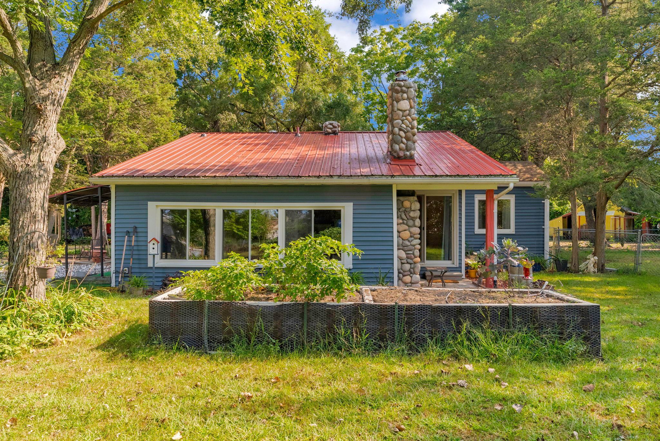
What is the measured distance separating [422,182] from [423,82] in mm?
13764

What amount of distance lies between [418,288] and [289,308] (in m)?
2.24

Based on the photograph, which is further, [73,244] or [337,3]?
[73,244]

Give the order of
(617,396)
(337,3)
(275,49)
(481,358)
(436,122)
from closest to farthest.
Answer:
(617,396) < (481,358) < (275,49) < (337,3) < (436,122)

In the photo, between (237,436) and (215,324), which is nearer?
(237,436)

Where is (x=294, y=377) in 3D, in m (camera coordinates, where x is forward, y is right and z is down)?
(3.70, -0.36, 1.60)

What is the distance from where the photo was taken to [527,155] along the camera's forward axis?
17.1m

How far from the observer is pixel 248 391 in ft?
11.2

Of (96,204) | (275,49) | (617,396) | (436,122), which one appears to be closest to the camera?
(617,396)

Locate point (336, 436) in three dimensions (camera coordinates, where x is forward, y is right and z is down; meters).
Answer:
(2.75, 0.05, 1.63)

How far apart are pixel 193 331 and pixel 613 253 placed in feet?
62.3

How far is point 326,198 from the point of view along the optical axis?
8.17 meters

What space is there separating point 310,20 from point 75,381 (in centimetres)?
746

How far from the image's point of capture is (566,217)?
31703 mm

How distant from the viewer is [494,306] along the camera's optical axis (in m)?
4.36

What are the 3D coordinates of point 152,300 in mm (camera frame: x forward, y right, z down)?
(4590, -2246, 1010)

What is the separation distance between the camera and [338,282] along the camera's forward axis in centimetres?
432

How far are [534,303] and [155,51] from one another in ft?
63.0

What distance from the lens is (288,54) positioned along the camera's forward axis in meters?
7.53

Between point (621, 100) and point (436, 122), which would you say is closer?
point (621, 100)

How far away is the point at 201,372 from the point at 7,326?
9.17ft

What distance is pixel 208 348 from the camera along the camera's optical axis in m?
4.39

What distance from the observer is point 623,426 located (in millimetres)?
2852
